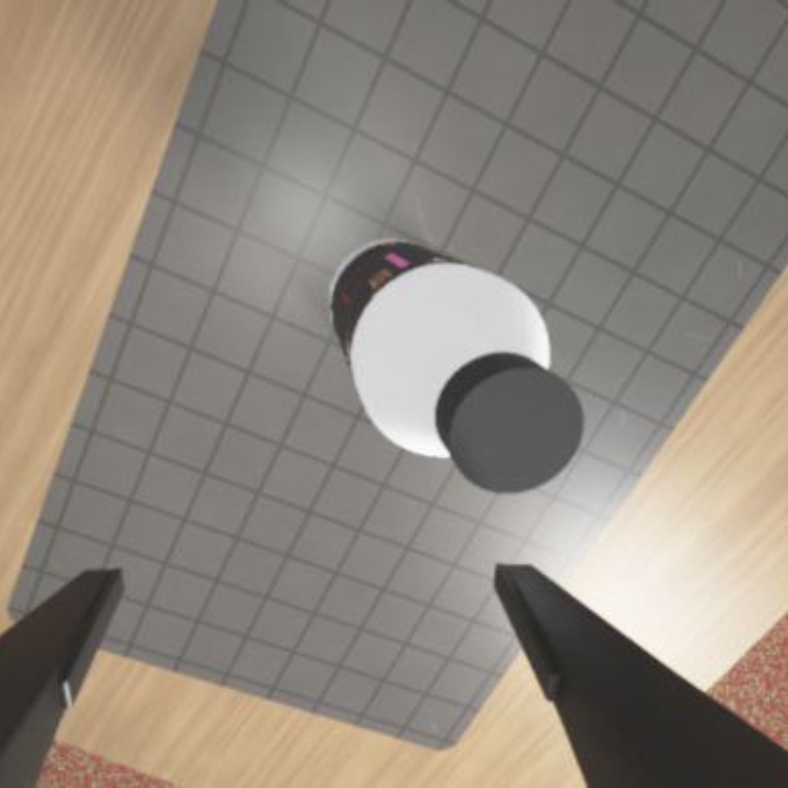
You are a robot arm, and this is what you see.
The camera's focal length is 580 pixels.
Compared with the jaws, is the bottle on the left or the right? right
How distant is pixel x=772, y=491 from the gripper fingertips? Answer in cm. 32.5
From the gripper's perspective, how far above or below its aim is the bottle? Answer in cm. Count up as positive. 4.9
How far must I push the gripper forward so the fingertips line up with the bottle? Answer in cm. 3.1
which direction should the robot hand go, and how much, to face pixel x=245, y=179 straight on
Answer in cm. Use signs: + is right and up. (-2.8, 8.9)
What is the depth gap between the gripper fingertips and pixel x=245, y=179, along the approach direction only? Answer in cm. 16.3
